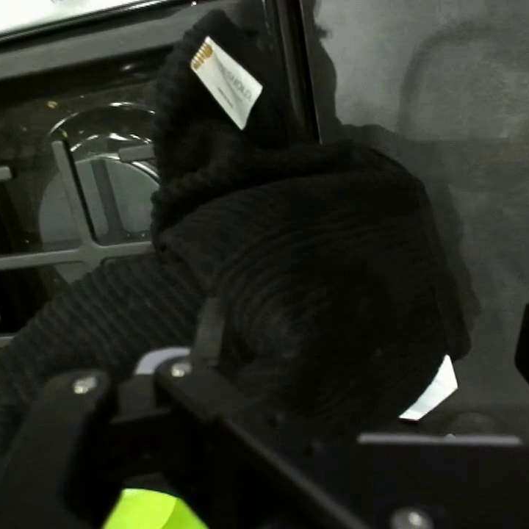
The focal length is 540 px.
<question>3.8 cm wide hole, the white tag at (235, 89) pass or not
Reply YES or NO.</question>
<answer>YES</answer>
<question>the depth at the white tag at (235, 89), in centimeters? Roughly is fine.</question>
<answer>28</answer>
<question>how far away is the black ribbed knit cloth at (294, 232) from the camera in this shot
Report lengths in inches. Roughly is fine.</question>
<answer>10</answer>
